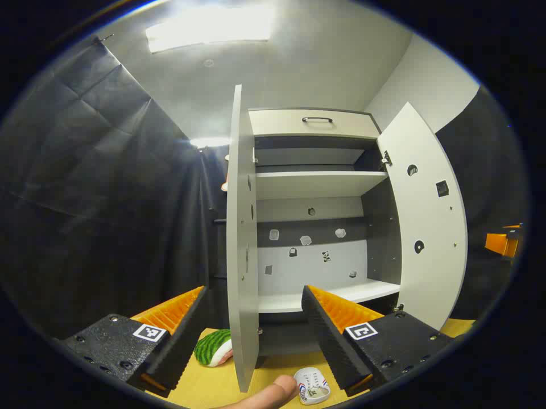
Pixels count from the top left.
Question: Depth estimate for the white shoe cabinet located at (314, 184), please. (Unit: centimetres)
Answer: roughly 63.6cm

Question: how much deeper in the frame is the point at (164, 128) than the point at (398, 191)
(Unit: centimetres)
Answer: roughly 29.7cm

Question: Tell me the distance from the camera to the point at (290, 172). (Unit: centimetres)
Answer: roughly 55.6cm

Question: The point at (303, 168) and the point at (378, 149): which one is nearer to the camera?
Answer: the point at (378, 149)

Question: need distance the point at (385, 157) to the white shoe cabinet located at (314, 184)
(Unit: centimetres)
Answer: roughly 28.8cm

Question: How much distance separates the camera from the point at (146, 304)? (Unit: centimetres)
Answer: roughly 49.4cm

